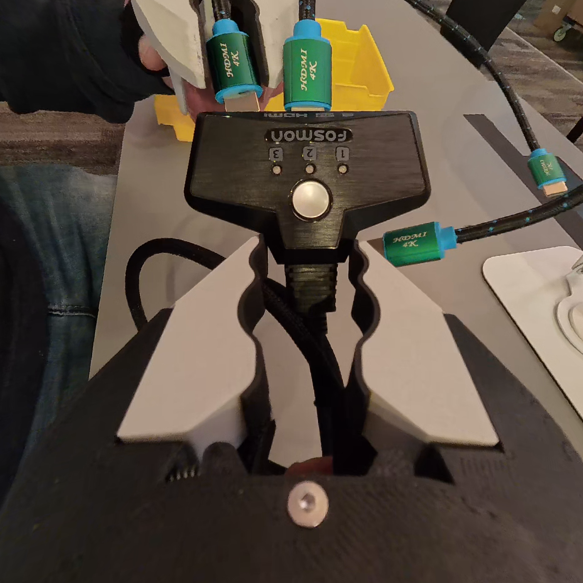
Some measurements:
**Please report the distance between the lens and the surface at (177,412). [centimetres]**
6.9 centimeters

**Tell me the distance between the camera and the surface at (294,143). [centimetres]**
13.1 centimeters

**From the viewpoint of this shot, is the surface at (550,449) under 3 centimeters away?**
No

